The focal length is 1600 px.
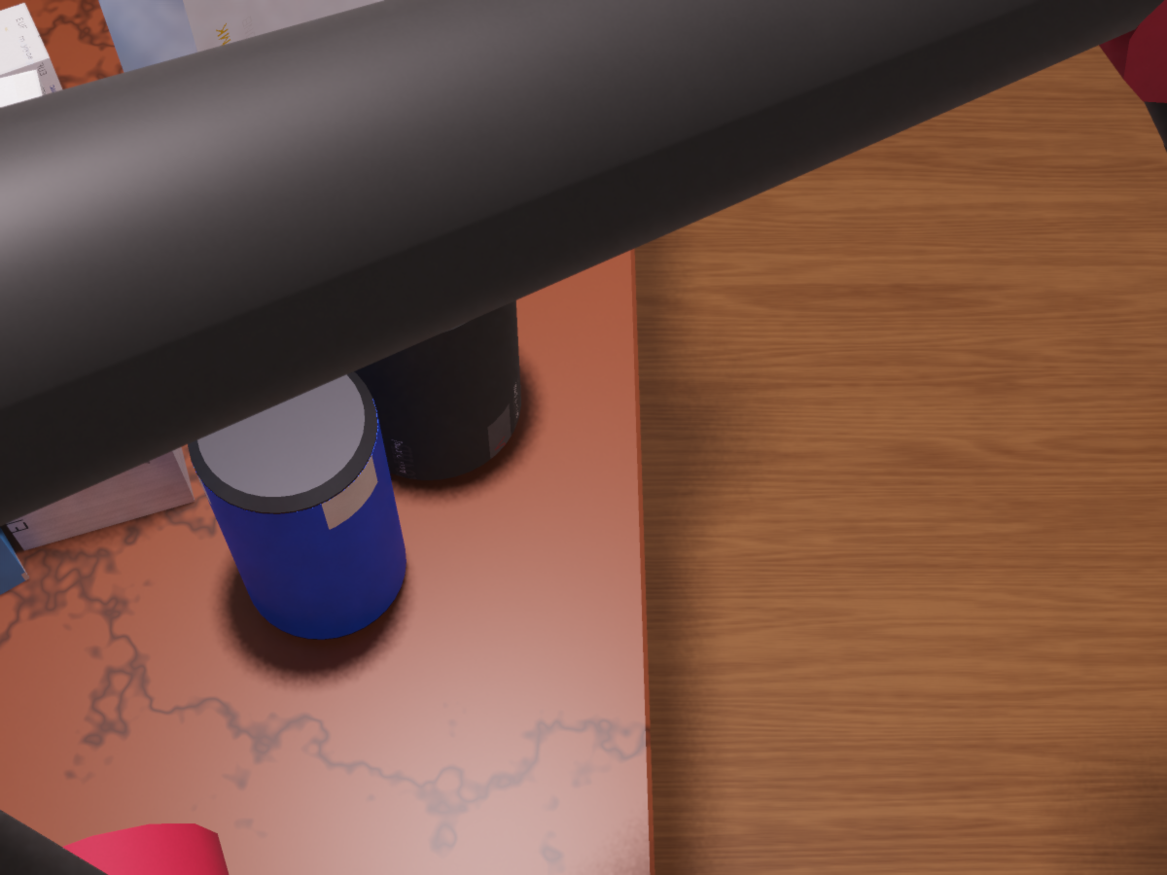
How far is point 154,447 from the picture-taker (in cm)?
24.0

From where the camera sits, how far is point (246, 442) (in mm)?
550

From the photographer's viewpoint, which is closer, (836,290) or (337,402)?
(337,402)

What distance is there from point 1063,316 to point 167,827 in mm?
1296

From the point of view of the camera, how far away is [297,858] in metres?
0.602

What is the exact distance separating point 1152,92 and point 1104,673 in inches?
41.95

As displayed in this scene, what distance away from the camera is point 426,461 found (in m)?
0.659

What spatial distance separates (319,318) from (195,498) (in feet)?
1.477

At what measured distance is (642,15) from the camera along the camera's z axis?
0.928ft

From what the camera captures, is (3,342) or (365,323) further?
(365,323)

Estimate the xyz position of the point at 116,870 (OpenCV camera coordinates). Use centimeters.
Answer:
(-13.2, 12.3, 45.2)

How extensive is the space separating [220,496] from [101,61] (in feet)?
1.130

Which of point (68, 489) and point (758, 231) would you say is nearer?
point (68, 489)

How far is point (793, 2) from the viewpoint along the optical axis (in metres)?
0.303

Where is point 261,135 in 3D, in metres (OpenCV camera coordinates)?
(-0.048, -0.045, 0.237)

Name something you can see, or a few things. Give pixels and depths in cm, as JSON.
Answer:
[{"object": "can", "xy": [308, 509], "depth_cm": 54.3}]

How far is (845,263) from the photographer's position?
5.321 ft

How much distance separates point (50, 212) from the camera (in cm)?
21.7
